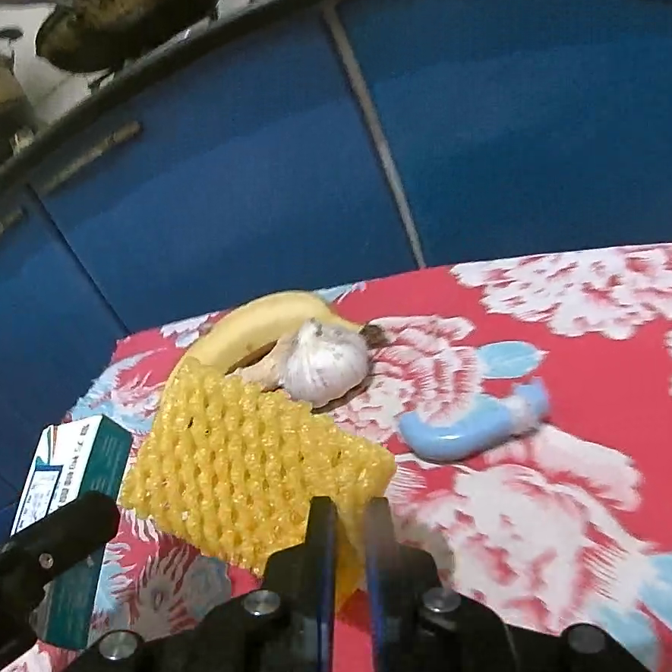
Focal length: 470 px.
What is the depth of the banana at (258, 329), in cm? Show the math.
Actual span ≈ 10.8 cm
Edges: (186, 352), (330, 307)
Span in the image = √((330 − 186)² + (352 − 307)²) = 151 px
Distance = focal length × actual span / span in the image = 470 × 10.8 / 151 = 33.6 cm
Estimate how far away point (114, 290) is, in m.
0.52
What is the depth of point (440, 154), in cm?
40.7
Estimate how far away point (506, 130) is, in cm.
38.2
